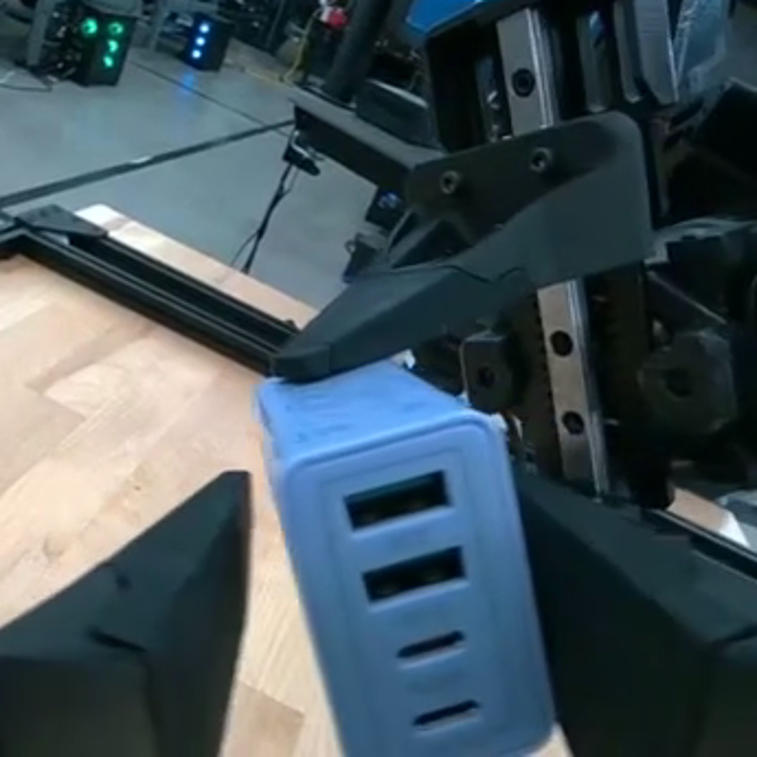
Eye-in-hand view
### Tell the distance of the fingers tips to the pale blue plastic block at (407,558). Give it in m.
Approximately 0.028 m.

